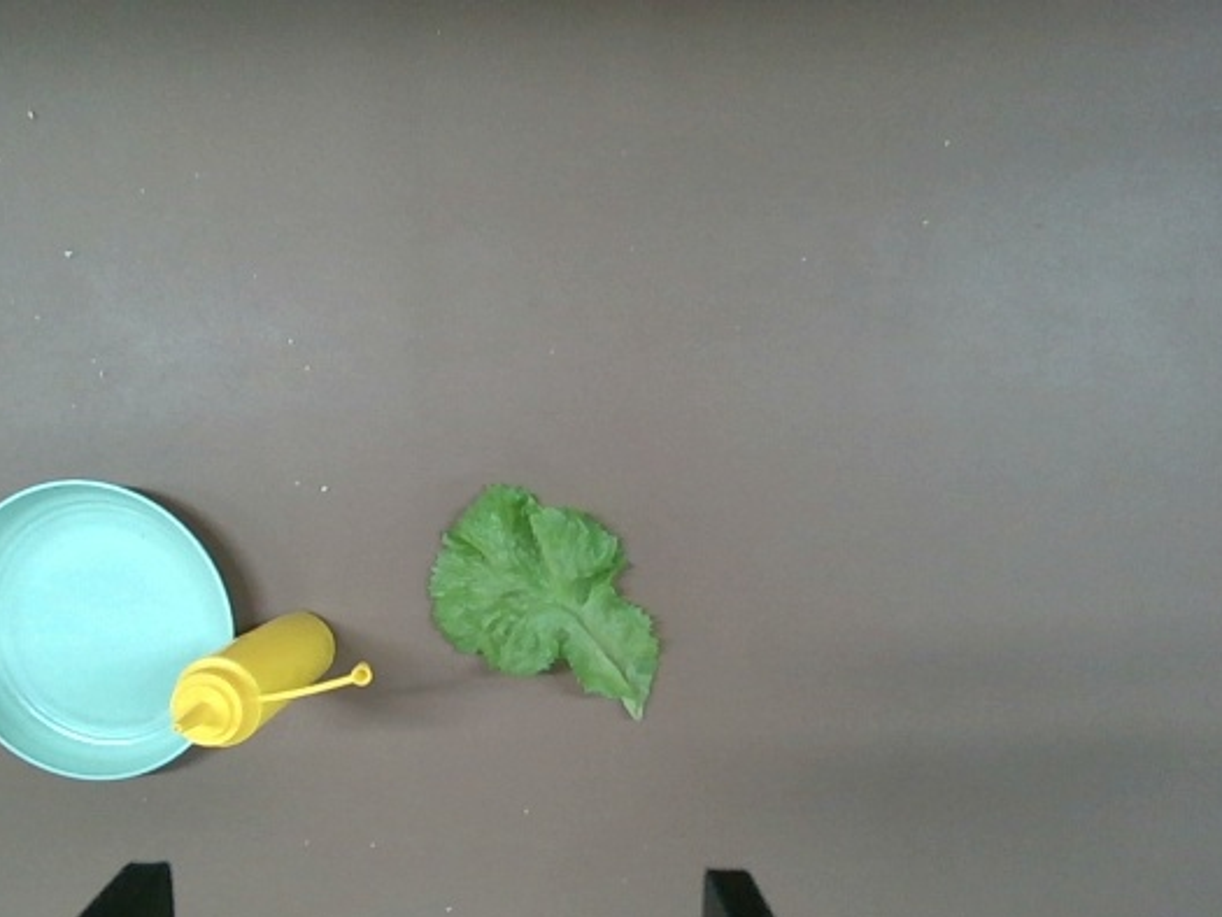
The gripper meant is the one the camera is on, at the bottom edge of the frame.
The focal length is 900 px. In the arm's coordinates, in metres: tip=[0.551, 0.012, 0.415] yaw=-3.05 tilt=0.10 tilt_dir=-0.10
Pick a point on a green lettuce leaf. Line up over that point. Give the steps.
Green lettuce leaf: pixel (524, 594)
Where the gripper would land: (544, 594)
Error right in the picture ≈ -0.012 m
Error up in the picture ≈ 0.000 m
Picture right, in the arm's axes = (cos(yaw), sin(yaw)) = (cos(-3.05), sin(-3.05)) = (-0.996, -0.091)
Picture up, in the arm's axes = (-sin(yaw), cos(yaw)) = (0.091, -0.996)
Move = error right × picture right + error up × picture up = -0.012 × (-0.996, -0.091) + 0.000 × (0.091, -0.996) = (0.012, 0.001) m
Goal = tip + move = (0.551, 0.012) + (0.012, 0.001) = (0.563, 0.013) m
Length of the move = √(0.012² + 0.001²) = 0.012 m
Lined up already (within 0.02 m)? 0.012 < 0.02, so yes
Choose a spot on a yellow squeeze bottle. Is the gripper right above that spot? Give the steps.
Yellow squeeze bottle: pixel (229, 692)
Where the gripper would land: (544, 594)
Error right in the picture ≈ -0.149 m
Error up in the picture ≈ -0.029 m
Picture right, in the arm's axes = (cos(yaw), sin(yaw)) = (cos(-3.05), sin(-3.05)) = (-0.996, -0.091)
Picture up, in the arm's axes = (-sin(yaw), cos(yaw)) = (0.091, -0.996)
Move = error right × picture right + error up × picture up = -0.149 × (-0.996, -0.091) + (-0.029) × (0.091, -0.996) = (0.146, 0.042) m
Goal = tip + move = (0.551, 0.012) + (0.146, 0.042) = (0.697, 0.054) m
Length of the move = √(0.146² + 0.042²) = 0.152 m
Lined up (within 0.02 m)? 0.152 ≥ 0.02, so no
